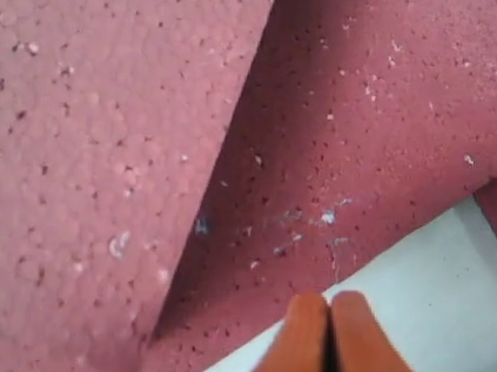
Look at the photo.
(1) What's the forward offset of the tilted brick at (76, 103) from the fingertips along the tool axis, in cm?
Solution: about 3.8cm
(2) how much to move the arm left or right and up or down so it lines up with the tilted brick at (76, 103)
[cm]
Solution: 6.1cm to the left, then 4.0cm up
